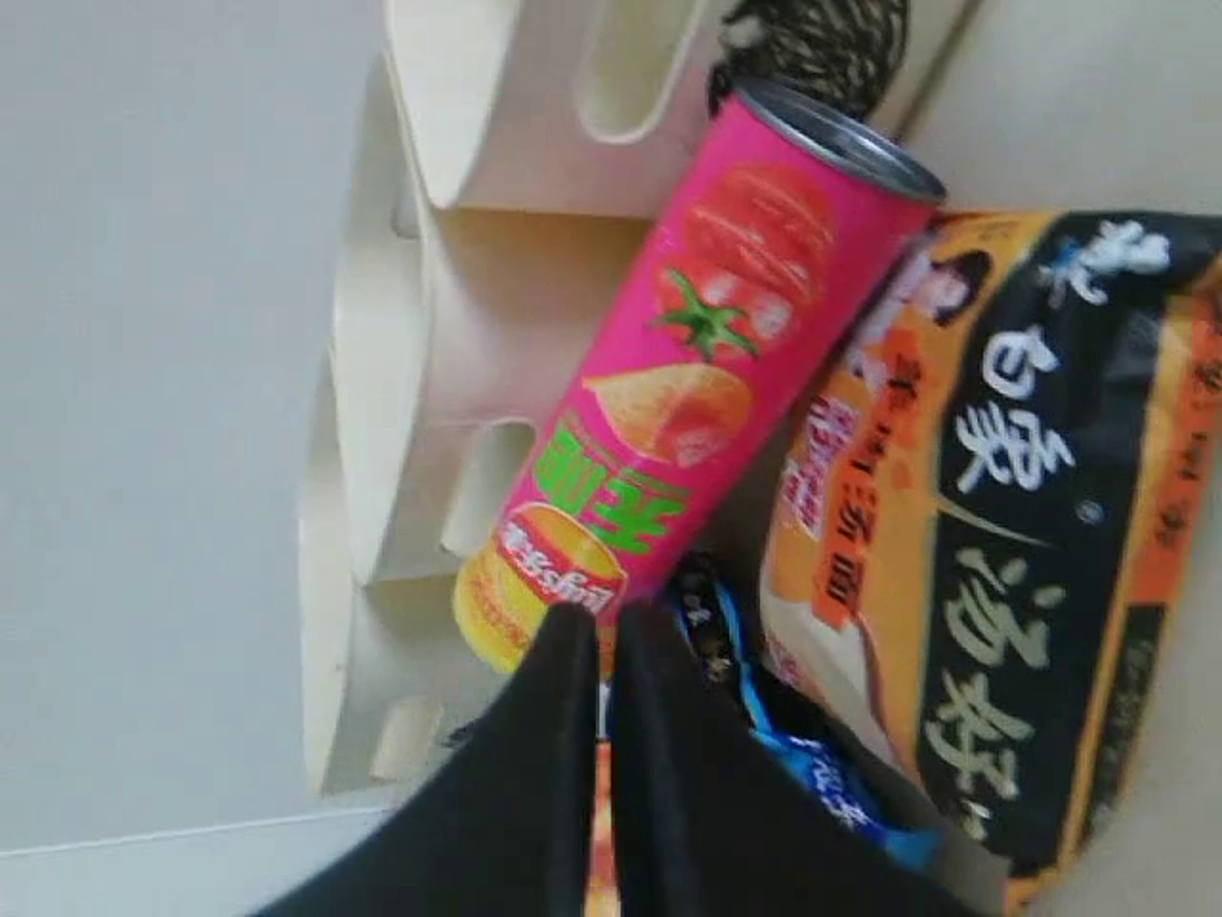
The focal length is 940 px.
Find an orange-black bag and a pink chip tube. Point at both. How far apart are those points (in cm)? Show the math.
Orange-black bag: pixel (1012, 572), depth: about 20.9 cm
Pink chip tube: pixel (707, 363), depth: about 27.4 cm
Offset in the image plane: about 7.8 cm
Depth offset = 27.4 - 20.9 = 6.5 cm
Total distance = sqrt(offset in the image plane^2 + depth offset^2) = sqrt(7.8^2 + 6.5^2) = 10.2 cm
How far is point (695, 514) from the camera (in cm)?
30.9
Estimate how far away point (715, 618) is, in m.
0.350
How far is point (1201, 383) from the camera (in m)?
0.195
